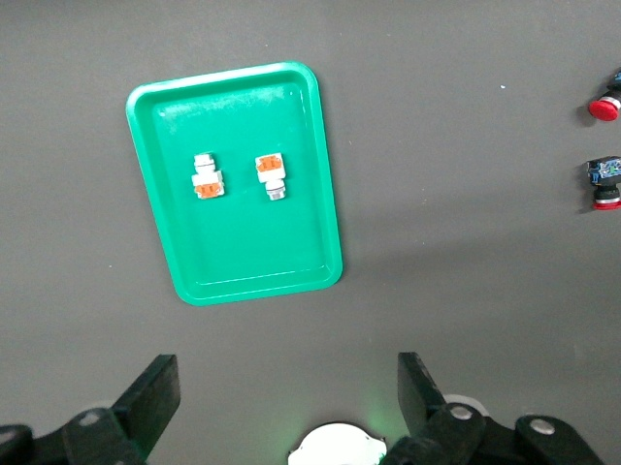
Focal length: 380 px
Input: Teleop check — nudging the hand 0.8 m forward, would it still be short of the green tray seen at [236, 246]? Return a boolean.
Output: False
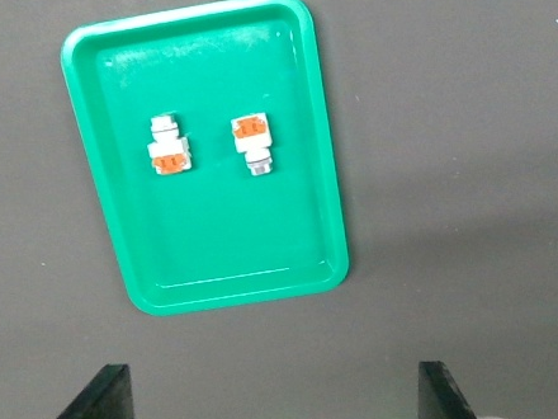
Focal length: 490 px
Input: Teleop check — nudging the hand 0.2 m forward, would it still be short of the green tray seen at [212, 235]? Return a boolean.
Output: True
